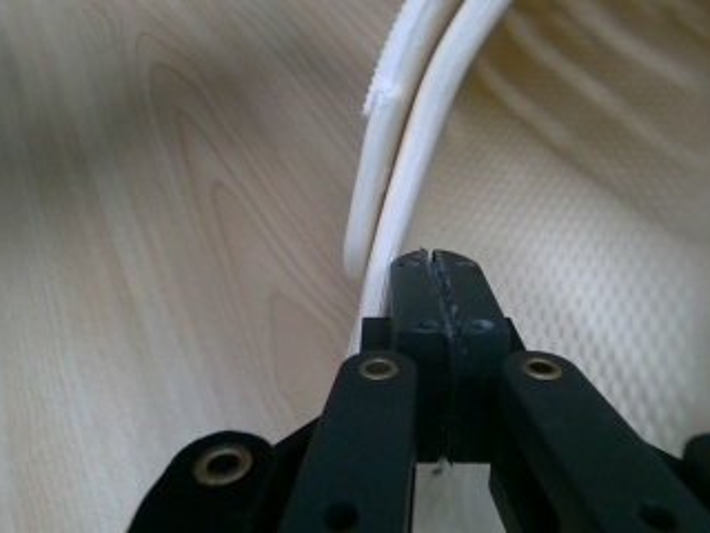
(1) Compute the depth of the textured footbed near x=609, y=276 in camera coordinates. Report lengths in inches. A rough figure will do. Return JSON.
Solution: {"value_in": 6}
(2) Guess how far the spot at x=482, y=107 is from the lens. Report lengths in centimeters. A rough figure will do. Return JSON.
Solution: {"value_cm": 20}
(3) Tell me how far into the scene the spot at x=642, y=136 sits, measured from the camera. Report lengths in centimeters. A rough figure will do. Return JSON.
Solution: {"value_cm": 18}
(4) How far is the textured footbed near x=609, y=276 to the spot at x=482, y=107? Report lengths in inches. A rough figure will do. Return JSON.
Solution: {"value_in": 3}
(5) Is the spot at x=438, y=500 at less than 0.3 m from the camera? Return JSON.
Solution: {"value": true}
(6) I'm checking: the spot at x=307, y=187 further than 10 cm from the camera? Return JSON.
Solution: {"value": true}
